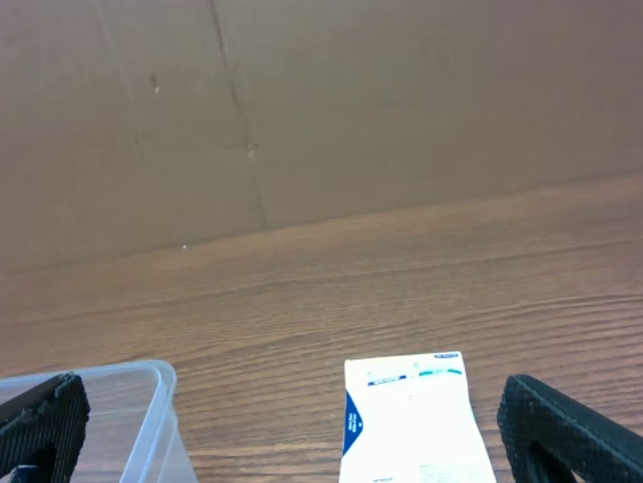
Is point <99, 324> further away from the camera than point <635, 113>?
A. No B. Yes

A. No

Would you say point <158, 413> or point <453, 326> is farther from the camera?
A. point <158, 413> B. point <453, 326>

B. point <453, 326>

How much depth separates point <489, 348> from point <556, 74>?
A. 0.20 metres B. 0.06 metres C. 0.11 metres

A. 0.20 metres

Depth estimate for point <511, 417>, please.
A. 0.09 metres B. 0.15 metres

A. 0.09 metres

